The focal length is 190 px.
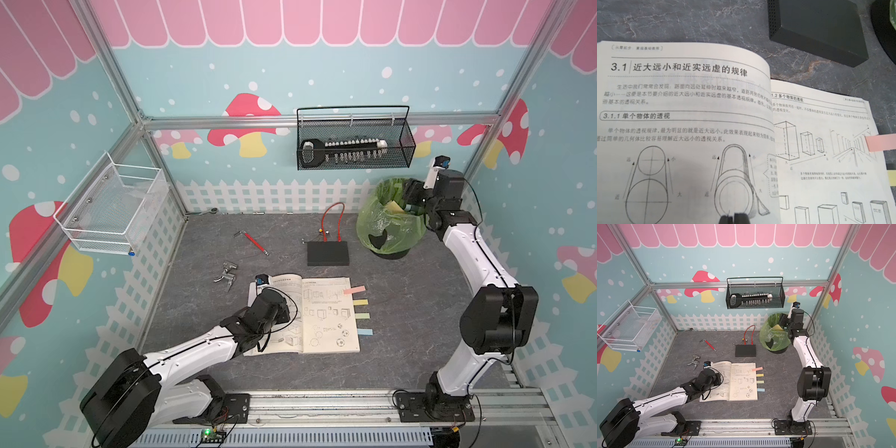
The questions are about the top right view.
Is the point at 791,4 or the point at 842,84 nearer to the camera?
the point at 791,4

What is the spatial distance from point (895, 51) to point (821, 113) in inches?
9.80

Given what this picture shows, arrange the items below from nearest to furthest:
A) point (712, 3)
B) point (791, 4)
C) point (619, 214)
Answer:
point (619, 214) < point (712, 3) < point (791, 4)

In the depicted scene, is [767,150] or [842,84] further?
[842,84]

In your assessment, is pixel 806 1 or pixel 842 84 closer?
pixel 806 1

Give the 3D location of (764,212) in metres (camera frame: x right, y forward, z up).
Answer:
(0.013, 0.138, -0.069)

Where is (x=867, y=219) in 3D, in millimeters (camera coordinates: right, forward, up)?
(133, 218, -112)

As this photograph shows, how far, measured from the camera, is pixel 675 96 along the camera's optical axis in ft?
0.494

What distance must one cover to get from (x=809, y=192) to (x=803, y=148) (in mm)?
41

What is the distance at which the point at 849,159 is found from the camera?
0.236 m

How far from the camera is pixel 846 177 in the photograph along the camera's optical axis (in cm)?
22.4

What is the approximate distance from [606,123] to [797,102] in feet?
0.619

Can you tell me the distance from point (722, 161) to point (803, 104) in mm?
132

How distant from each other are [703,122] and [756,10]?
185 mm

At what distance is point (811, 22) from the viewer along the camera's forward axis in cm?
26.4

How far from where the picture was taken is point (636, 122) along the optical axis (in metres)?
0.142

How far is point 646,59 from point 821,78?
0.740 ft

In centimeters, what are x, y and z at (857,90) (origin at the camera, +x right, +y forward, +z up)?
(16.8, 30.8, 3.0)

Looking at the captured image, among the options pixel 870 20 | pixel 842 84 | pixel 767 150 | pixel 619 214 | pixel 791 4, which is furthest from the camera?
pixel 870 20

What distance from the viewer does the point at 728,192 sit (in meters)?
0.132

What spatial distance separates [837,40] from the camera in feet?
0.917

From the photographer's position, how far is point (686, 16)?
0.689ft

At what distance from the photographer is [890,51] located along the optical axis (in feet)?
1.253
